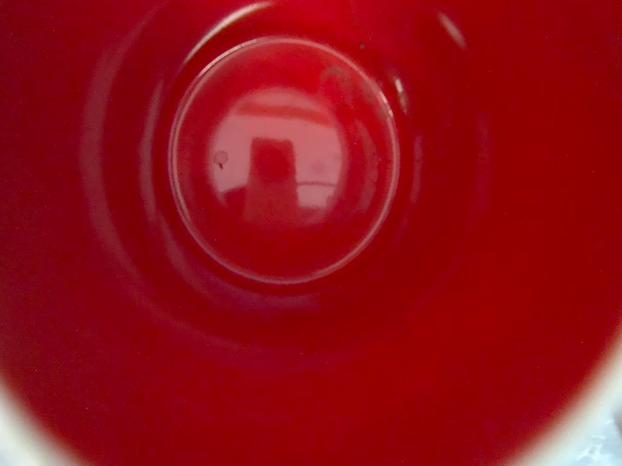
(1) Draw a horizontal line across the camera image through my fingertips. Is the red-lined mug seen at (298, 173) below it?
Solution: No.
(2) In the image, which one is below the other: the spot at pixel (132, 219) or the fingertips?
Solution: The fingertips.
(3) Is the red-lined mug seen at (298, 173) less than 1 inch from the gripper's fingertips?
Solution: No.
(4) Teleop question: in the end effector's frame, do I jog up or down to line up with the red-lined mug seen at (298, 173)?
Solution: Up.
